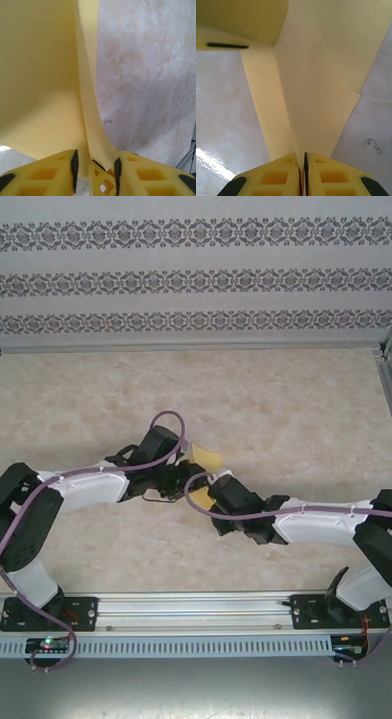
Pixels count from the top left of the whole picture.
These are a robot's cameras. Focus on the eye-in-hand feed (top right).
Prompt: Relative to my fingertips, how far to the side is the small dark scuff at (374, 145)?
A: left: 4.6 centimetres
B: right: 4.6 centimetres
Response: B

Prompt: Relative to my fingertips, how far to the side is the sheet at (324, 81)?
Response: Right: 1.4 centimetres

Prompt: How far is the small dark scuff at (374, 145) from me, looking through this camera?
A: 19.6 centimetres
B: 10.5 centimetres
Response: B

